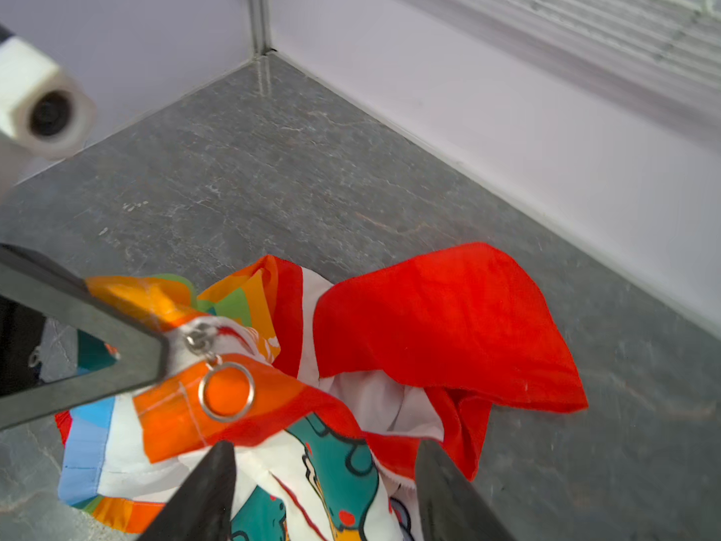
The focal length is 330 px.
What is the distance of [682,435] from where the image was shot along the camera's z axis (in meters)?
0.422

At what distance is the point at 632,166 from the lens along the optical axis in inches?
18.74

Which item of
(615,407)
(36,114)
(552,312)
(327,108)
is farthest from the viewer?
(327,108)

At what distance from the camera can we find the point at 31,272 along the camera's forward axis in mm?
103

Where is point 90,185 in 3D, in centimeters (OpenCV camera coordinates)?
(-41.5, -12.2, 46.9)

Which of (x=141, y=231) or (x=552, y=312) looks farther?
(x=552, y=312)

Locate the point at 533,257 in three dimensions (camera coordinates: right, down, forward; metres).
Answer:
(0.249, -0.019, 0.522)

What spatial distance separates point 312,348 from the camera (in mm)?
379

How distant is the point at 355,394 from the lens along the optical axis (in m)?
0.360

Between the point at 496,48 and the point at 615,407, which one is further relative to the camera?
the point at 496,48

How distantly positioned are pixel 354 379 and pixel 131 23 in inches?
25.30

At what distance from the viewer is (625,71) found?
0.429 m

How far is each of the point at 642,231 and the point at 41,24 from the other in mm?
889

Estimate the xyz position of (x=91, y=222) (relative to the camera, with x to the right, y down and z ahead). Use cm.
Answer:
(-38.6, -6.5, 43.8)

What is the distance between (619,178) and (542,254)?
129mm

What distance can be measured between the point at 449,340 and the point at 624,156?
32.4 cm

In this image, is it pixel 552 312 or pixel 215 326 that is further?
pixel 552 312

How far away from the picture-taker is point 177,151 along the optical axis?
529 millimetres

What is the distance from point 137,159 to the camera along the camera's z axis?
20.03 inches

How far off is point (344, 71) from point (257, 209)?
0.347 meters

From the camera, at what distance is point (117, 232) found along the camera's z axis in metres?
0.437

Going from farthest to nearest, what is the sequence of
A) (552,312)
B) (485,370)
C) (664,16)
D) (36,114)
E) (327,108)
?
(327,108)
(552,312)
(485,370)
(664,16)
(36,114)

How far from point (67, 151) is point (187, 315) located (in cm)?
8.8
